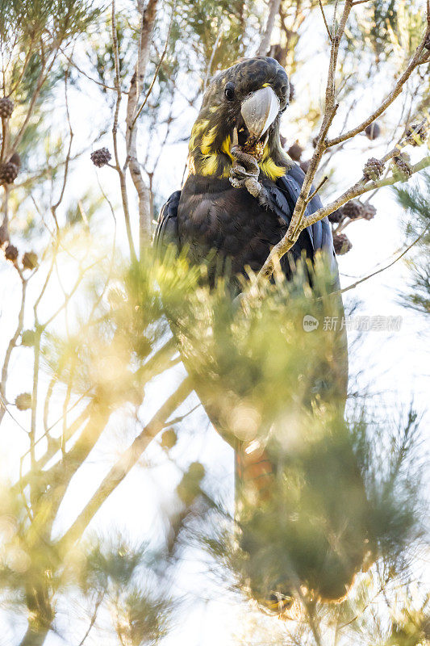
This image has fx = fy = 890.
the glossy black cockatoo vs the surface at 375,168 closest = surface at 375,168
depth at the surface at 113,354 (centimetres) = 47.5
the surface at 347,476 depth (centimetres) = 45.5
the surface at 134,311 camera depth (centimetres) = 46.9
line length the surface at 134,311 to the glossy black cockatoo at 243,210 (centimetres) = 29.5
